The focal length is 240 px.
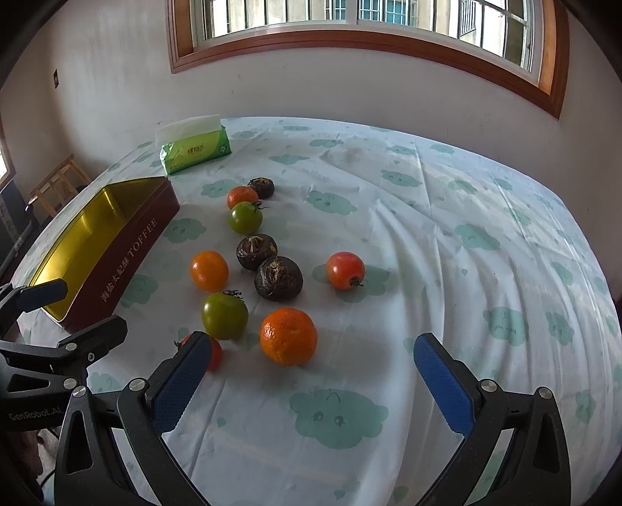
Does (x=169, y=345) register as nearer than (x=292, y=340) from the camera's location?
No

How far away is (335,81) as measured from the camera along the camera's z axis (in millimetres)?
618

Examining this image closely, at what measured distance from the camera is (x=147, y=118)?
0.889 m

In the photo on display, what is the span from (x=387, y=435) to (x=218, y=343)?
0.140 meters

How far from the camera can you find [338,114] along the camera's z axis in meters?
0.702

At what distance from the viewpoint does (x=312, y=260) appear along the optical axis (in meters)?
0.233

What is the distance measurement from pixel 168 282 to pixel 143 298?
3.4 cm

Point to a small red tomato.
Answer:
[215,352]

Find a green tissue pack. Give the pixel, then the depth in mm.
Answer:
[194,148], 363 mm

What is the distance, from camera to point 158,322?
18.6cm

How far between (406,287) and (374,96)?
704 mm

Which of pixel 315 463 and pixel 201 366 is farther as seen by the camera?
pixel 315 463

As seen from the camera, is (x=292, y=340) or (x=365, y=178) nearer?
(x=292, y=340)

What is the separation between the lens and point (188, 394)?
0.249 feet

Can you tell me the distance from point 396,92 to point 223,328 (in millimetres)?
797

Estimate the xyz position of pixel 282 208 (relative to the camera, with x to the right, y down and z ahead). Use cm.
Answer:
(-3.6, -6.8, 28.8)

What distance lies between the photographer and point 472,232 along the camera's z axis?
0.258m

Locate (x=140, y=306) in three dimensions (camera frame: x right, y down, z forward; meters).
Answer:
(-0.175, 0.043, 0.196)

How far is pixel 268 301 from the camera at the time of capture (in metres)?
0.203
